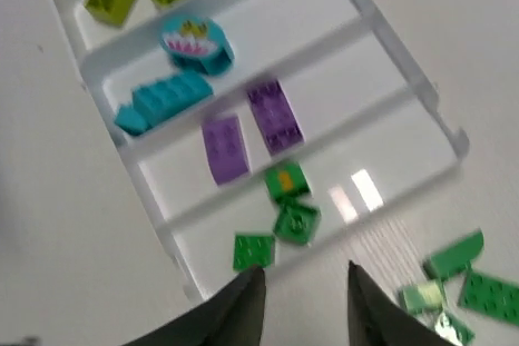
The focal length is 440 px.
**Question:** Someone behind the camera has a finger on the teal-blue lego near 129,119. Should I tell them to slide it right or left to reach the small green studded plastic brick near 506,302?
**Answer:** right

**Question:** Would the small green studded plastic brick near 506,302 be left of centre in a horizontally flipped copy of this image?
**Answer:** yes

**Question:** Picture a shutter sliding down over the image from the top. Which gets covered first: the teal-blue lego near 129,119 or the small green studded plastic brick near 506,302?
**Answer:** the teal-blue lego

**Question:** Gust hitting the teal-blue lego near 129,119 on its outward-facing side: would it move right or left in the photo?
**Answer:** right

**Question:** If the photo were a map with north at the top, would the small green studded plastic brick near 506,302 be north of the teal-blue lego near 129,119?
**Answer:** no

